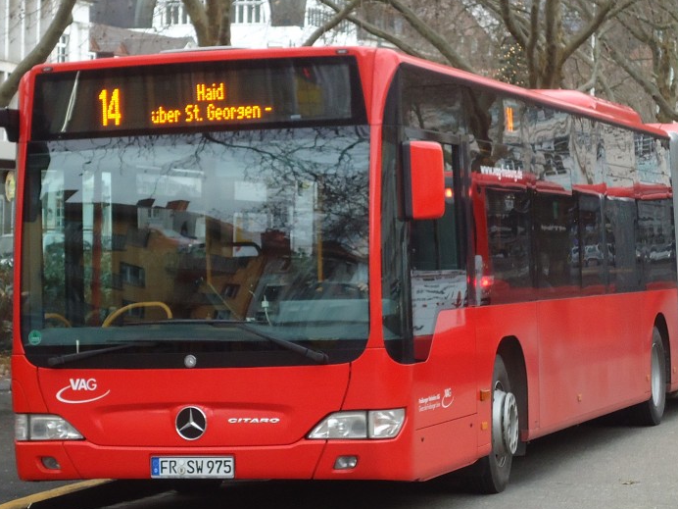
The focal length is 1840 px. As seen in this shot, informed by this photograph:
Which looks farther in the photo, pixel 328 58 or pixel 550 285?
pixel 550 285

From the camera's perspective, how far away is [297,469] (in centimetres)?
1045

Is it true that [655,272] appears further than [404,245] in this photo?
Yes

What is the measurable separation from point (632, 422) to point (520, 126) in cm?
505

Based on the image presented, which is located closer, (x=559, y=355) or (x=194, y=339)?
(x=194, y=339)

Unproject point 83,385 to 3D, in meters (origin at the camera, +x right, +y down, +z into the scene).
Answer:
(-1.49, 0.77, 10.76)

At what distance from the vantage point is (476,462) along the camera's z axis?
473 inches

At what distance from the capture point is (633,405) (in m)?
16.9

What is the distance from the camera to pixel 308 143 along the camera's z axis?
34.7 feet

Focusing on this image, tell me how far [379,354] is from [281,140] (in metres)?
1.37

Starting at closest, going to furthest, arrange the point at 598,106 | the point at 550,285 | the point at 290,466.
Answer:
the point at 290,466
the point at 550,285
the point at 598,106

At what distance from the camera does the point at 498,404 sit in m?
12.2

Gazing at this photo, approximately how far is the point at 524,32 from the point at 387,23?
692 cm

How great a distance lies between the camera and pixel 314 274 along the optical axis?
10404 mm

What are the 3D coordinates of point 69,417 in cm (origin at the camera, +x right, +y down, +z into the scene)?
(-158, 95, 1080)

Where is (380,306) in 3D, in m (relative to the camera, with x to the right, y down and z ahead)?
(0.23, 0.29, 10.37)

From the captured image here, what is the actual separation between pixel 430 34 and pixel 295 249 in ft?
69.4

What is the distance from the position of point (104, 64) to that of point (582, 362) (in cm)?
520

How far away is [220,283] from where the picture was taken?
34.4 ft

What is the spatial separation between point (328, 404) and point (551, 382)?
354 centimetres

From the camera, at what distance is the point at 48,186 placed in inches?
430

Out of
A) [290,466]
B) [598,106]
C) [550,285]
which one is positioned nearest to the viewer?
[290,466]

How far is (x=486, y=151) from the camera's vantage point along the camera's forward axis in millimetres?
12268
